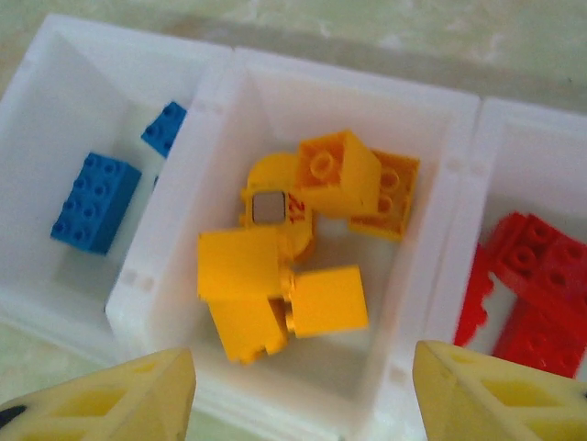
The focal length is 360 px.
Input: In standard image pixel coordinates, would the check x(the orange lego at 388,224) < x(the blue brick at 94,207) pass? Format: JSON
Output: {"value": "no"}
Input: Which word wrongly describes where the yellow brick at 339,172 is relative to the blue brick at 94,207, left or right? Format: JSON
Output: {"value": "left"}
